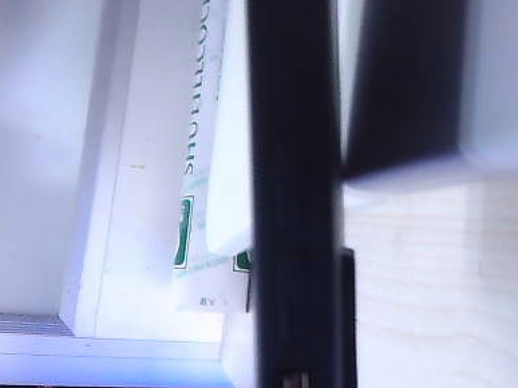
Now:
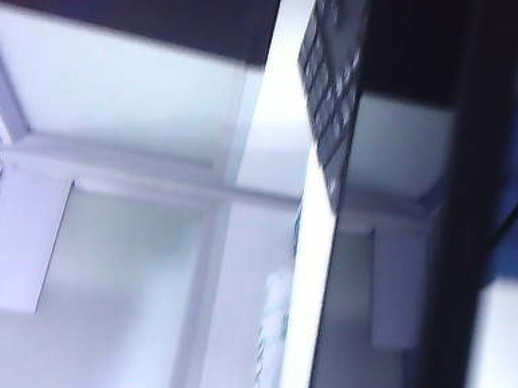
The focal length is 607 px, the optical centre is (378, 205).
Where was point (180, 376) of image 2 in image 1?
[108, 33]
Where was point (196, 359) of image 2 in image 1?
[127, 13]
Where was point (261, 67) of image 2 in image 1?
out of view
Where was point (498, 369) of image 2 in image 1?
out of view
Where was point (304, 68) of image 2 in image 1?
out of view
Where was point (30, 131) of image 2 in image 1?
out of view
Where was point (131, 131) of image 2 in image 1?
out of view
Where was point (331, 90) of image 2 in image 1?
out of view
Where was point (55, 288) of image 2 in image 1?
out of view
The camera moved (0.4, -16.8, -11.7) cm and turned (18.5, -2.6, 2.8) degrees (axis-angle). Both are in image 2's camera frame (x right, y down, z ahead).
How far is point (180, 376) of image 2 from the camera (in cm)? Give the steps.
Match in image 1: (108, 33)
Lens distortion: small
Corrected for the turn = (108, 33) rotated by (-18.5, 2.6, -2.8) degrees = (146, 247)
Parallax in y = 247 − 376 = -129 px
Pixels from centre = 247 − 205 = 42 px
Depth = (focal length × move down − pixels from centre × move ahead) / parallax = (607 × (-16.8) − 42 × (-11.7)) / (-129) = (-10197.6 − (-491.4)) / (-129) = -9706.2 / (-129) = 75.2 cm
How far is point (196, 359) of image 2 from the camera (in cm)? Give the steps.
Match in image 1: (127, 13)
Lens distortion: small
Corrected for the turn = (127, 13) rotated by (-18.5, 2.6, -2.8) degrees = (165, 227)
Parallax in y = 227 − 359 = -132 px
Pixels from centre = 227 − 205 = 22 px
Depth = (focal length × move down − pixels from centre × move ahead) / parallax = (607 × (-16.8) − 22 × (-11.7)) / (-132) = (-10197.6 − (-257.4)) / (-132) = -9940.2 / (-132) = 75.3 cm
